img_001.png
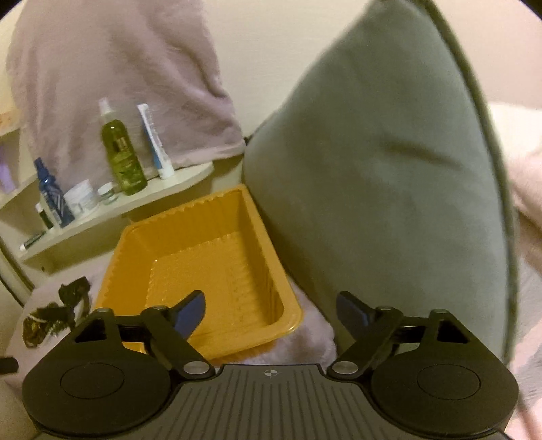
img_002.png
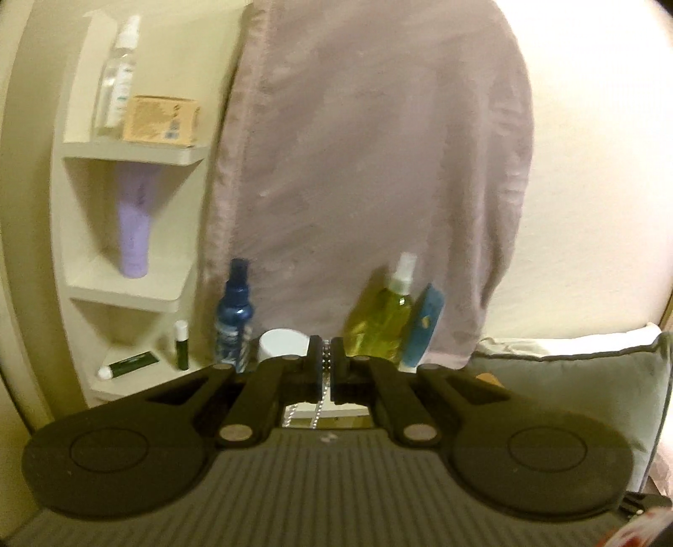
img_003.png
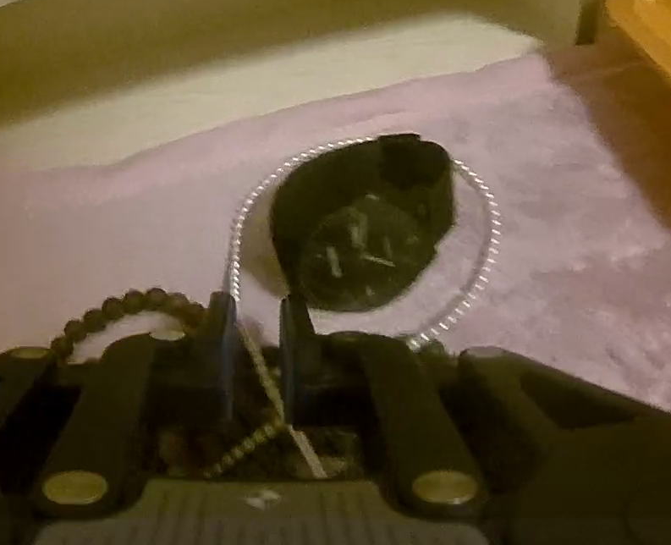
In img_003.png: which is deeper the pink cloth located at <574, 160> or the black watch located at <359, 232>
pink cloth

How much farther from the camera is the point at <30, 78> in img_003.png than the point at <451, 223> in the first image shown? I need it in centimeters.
16.4

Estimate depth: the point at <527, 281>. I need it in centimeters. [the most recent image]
18.8

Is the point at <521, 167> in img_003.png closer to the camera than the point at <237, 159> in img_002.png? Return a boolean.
True

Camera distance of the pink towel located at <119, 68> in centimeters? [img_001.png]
29.5

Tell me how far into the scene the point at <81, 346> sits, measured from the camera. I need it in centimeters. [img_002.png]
23.6

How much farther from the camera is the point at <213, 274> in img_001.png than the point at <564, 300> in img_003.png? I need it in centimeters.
13.4

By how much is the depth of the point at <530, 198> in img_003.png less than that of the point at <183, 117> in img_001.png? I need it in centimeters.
16.7

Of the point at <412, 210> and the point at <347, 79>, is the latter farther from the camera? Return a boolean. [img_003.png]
True

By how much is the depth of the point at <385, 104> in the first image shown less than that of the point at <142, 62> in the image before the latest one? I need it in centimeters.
8.9

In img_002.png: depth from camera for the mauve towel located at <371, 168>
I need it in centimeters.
31.7

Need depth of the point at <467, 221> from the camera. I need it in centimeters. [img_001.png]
12.1

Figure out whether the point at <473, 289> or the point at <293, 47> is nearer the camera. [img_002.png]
point at <293, 47>

